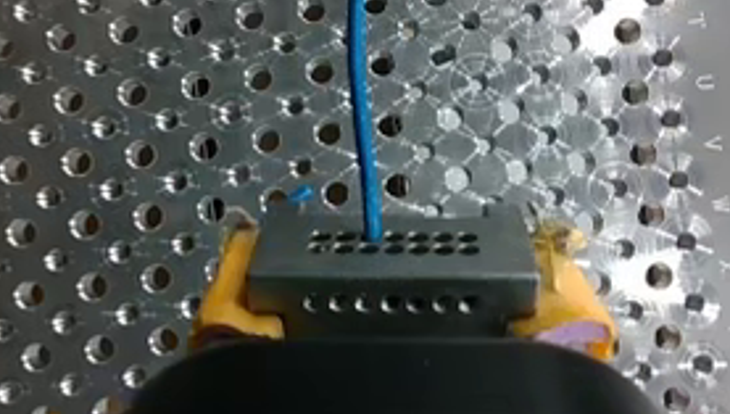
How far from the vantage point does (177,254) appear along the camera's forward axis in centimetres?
25.7

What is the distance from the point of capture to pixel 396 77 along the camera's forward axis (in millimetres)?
257

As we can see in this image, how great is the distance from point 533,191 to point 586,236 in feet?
0.07

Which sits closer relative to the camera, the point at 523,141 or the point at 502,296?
the point at 502,296

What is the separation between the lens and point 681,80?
0.26 meters

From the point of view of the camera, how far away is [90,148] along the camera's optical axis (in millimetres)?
259

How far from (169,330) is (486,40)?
0.457ft

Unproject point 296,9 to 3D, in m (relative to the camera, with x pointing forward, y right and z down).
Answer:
(0.258, -0.022, -0.064)

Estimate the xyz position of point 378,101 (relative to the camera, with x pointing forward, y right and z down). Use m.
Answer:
(0.256, 0.004, -0.034)

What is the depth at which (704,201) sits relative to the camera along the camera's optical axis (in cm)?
26.2

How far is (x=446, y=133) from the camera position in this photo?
0.26m

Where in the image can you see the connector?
[388, 262]

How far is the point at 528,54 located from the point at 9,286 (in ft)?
0.60

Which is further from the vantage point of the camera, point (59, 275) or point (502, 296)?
point (59, 275)

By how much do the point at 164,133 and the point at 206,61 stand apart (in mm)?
27

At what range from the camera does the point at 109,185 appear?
0.850 feet

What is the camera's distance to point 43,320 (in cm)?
25.8
